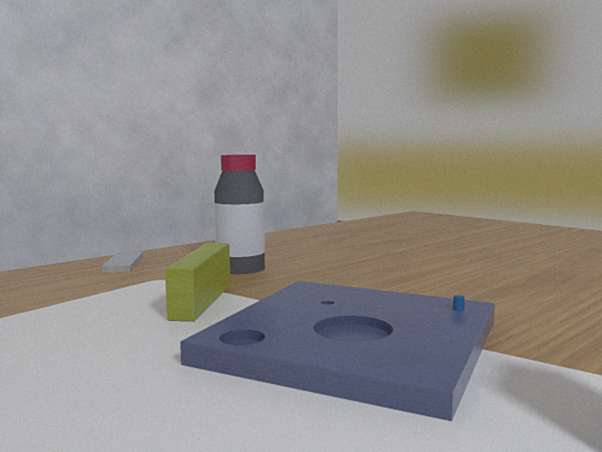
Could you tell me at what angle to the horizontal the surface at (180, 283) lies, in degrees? 90
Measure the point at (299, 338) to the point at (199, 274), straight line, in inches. 4
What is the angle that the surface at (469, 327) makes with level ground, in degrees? 0
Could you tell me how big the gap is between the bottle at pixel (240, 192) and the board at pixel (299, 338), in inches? 3
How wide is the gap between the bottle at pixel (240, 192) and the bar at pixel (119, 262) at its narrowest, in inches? 3
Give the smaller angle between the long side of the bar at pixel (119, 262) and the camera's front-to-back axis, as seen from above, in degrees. 6
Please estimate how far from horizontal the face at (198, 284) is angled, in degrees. 90
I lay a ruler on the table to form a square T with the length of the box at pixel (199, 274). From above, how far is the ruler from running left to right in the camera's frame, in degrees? 7
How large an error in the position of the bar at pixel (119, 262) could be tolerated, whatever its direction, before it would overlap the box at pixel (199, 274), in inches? 4
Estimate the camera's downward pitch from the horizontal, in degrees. 9
